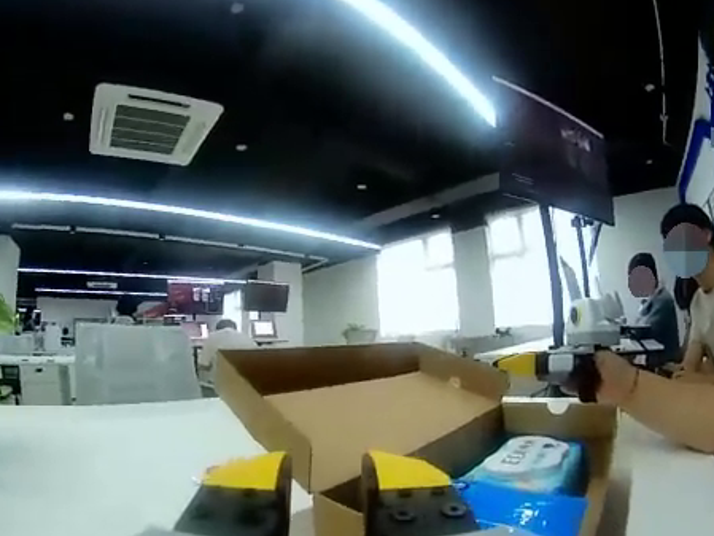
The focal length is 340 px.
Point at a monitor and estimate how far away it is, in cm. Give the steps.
Position in the image: (261, 296)
Edges: (244, 295), (287, 298)
Apparent span = √((287 - 244)² + (298 - 295)²) = 43 px
True span ≈ 50.3 cm
Depth = focal length · true span / apparent span = 340 · 50.3 / 43 = 397.7 cm
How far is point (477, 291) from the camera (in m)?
4.464
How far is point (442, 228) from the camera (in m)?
4.913
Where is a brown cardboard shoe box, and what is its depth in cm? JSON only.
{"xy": [325, 406], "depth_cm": 29.4}
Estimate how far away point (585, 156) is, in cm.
75.0
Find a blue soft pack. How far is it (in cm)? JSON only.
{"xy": [535, 463], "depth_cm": 22.1}
